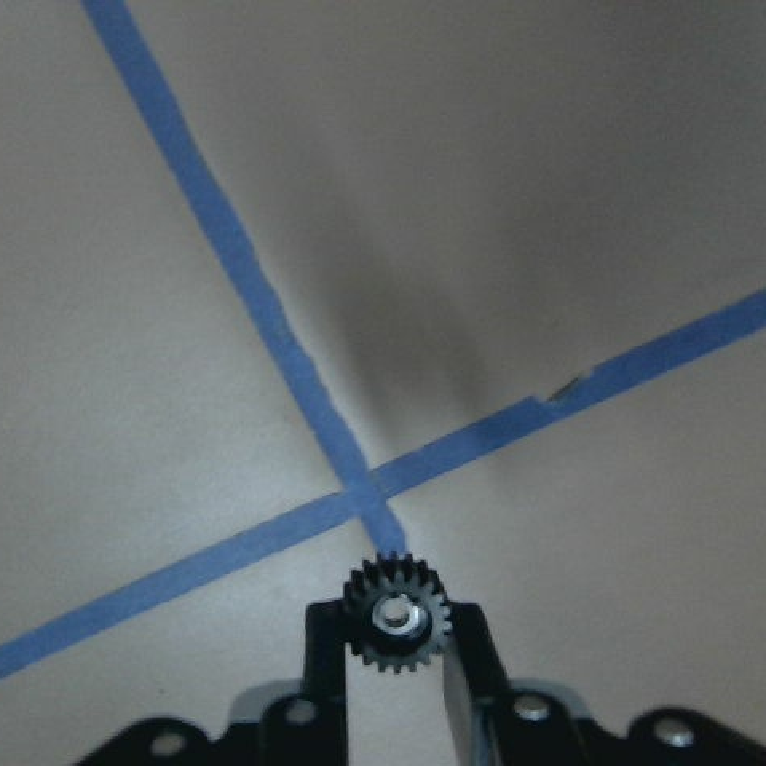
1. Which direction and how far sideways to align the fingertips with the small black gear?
left by 0.1 centimetres
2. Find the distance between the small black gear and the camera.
14.7 centimetres
